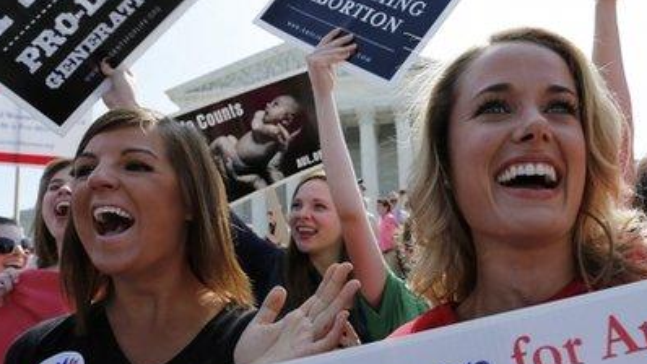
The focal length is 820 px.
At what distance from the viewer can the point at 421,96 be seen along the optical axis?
2.09 metres

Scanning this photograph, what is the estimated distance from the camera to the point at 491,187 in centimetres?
174

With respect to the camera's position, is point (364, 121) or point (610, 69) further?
point (364, 121)

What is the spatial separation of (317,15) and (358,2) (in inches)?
8.8

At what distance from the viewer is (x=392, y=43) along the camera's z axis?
412cm

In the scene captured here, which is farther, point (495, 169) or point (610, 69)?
point (610, 69)

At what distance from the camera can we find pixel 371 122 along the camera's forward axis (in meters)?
46.3

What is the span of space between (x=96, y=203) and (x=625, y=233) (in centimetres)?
153

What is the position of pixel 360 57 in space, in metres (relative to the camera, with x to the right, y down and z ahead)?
(0.19, -0.62, 4.11)

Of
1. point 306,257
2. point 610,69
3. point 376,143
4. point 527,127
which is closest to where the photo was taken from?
point 527,127

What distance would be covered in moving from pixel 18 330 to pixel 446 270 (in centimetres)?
202

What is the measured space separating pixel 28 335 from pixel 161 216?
0.51 meters

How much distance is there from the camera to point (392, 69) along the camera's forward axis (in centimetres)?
407

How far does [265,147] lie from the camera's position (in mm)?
4432

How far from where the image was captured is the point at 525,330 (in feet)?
3.42

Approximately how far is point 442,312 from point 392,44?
2.55 metres

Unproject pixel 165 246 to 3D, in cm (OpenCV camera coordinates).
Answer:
(-47, 19, 250)

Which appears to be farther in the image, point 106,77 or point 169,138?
point 106,77

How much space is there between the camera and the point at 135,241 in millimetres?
2447

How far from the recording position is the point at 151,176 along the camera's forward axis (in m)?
2.50

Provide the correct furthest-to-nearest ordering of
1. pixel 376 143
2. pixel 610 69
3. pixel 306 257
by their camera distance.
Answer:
pixel 376 143
pixel 306 257
pixel 610 69

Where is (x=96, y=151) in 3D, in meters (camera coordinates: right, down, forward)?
(-0.68, -0.09, 2.54)

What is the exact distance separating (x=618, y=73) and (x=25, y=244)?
3.95m
